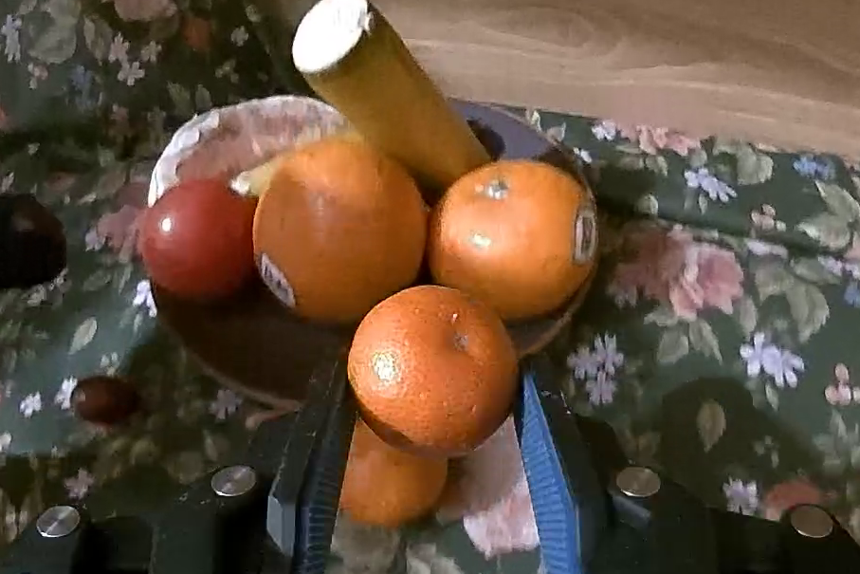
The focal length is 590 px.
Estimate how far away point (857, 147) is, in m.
0.275
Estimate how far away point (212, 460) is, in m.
0.185
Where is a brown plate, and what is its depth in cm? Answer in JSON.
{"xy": [247, 343], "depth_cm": 21.0}
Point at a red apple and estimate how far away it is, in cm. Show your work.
Pixel: (195, 231)
Edges: (194, 300), (199, 179)
Apparent size = √((199 - 194)² + (300 - 179)²) = 121 px
True size ≈ 4.5 cm
Depth = focal length · true size / apparent size = 590 · 4.5 / 121 = 21.9 cm
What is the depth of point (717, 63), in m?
0.287
